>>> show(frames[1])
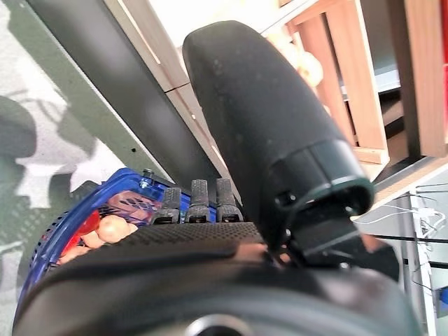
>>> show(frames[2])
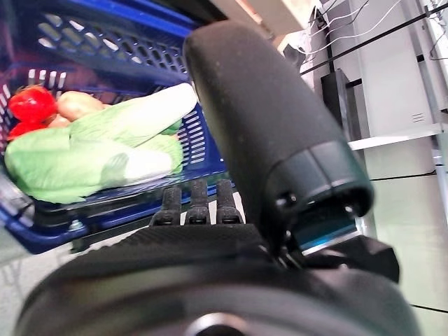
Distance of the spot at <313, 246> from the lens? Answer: Around 6.3 cm.
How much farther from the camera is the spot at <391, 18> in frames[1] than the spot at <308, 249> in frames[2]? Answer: 33.4 cm.
